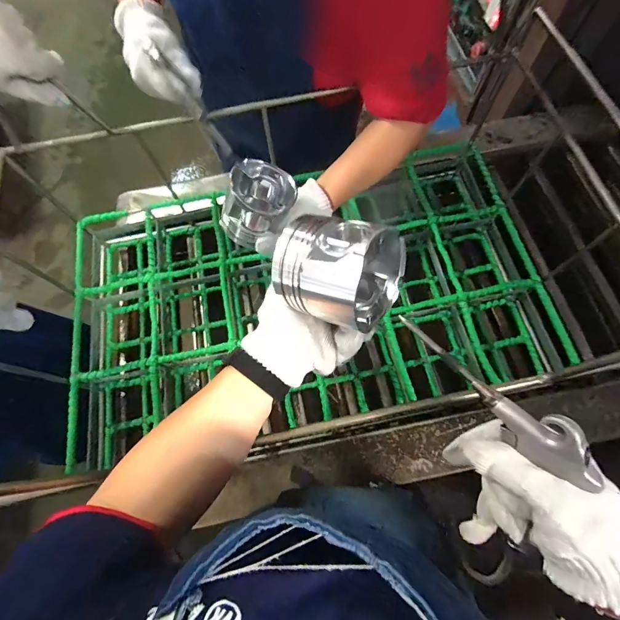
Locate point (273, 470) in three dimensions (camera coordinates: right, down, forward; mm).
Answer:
(-58, 256, 551)

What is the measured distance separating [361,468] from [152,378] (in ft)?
1.22

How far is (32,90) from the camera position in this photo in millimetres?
423

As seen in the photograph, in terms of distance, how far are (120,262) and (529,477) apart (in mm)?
816

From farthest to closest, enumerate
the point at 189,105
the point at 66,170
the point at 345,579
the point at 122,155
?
the point at 122,155 > the point at 66,170 > the point at 189,105 > the point at 345,579

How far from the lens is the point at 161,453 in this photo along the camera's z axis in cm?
30.3

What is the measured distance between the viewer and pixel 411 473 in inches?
21.60

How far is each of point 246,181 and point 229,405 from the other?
1.064 feet

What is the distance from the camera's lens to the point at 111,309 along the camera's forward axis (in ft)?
2.30

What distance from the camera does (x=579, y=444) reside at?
23.0 centimetres

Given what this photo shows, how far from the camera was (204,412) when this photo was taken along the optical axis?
0.32 meters

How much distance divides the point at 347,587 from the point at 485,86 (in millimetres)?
1014

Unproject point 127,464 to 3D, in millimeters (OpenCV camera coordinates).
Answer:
(-160, 135, 302)

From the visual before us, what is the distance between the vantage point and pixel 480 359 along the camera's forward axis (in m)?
0.56

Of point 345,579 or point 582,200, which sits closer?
point 345,579

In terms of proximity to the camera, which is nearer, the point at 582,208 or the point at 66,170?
the point at 582,208

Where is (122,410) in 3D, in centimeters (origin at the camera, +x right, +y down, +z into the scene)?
(-35.6, 19.1, 65.5)

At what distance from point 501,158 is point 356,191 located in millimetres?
454

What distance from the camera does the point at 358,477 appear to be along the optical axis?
0.55 metres

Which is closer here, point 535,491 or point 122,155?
point 535,491

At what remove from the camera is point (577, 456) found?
23.3 centimetres

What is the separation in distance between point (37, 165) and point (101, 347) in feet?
4.78

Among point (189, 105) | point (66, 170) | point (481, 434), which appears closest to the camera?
point (481, 434)
